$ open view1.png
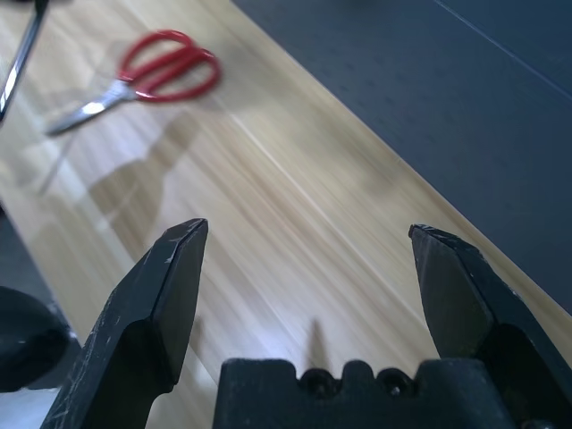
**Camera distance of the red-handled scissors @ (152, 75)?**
~33.9 centimetres

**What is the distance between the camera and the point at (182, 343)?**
~9.9 centimetres

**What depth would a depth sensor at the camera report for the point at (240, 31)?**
~38.0 centimetres

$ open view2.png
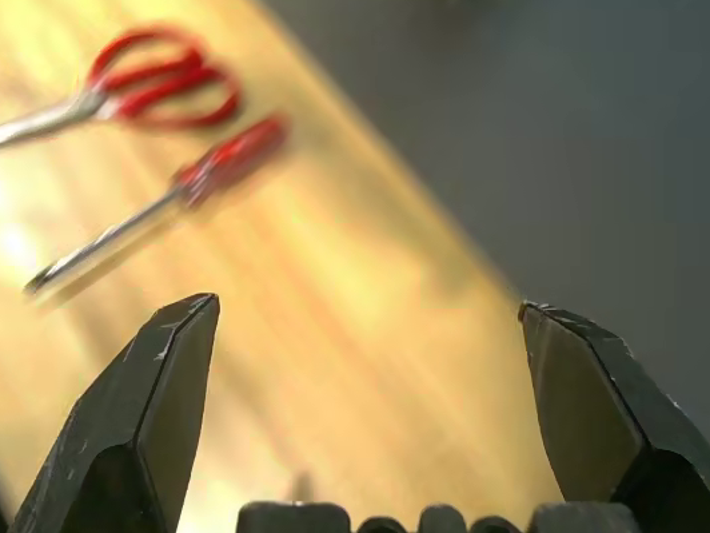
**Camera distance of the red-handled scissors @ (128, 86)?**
~33.6 centimetres

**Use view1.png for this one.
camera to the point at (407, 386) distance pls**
~6.0 centimetres

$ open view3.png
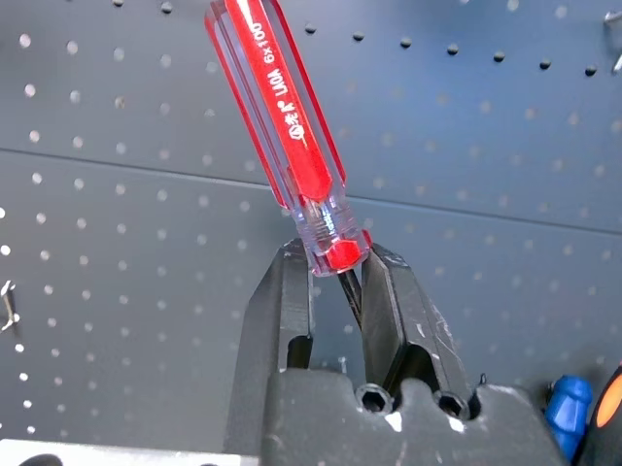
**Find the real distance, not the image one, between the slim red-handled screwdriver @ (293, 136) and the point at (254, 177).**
~11.7 centimetres

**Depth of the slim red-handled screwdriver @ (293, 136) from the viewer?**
~10.5 centimetres

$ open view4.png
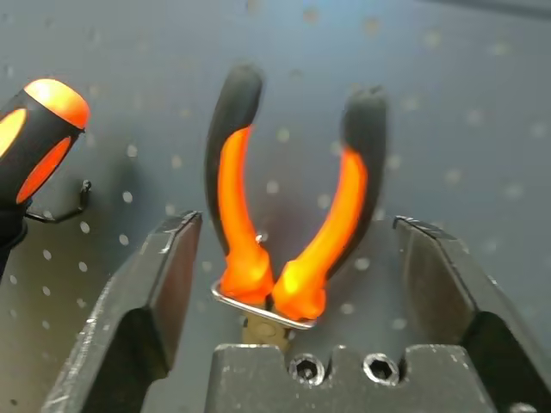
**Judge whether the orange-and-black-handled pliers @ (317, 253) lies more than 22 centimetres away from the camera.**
no

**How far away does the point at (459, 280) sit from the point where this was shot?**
~8.5 centimetres

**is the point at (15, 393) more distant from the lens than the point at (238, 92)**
yes

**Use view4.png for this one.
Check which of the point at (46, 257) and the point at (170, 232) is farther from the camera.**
the point at (46, 257)

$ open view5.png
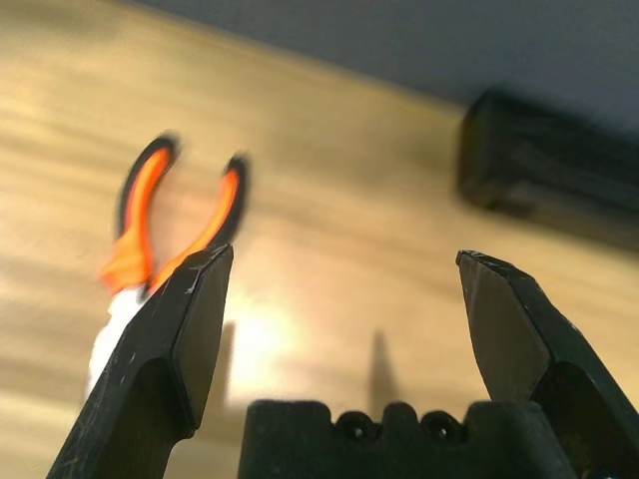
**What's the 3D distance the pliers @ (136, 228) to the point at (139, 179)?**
~2.7 centimetres

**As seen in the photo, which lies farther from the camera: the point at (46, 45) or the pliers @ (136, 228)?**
the point at (46, 45)

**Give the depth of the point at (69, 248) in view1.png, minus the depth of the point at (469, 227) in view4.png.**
10.2 centimetres

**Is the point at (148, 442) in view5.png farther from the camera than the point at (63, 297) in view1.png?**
no

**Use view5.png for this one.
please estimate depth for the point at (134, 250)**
~19.2 centimetres

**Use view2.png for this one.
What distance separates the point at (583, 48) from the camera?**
~25.9 centimetres

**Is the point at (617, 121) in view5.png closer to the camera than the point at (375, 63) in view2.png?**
yes

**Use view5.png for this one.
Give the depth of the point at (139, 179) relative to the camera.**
~20.5 centimetres

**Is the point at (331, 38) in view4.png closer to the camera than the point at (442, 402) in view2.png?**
yes

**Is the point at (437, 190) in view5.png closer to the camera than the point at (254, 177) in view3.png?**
no

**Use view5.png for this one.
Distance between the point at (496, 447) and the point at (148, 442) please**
~6.0 centimetres

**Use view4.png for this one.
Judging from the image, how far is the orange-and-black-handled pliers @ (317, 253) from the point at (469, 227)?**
~7.3 centimetres

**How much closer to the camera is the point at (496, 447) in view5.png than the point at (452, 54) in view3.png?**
14.2 centimetres

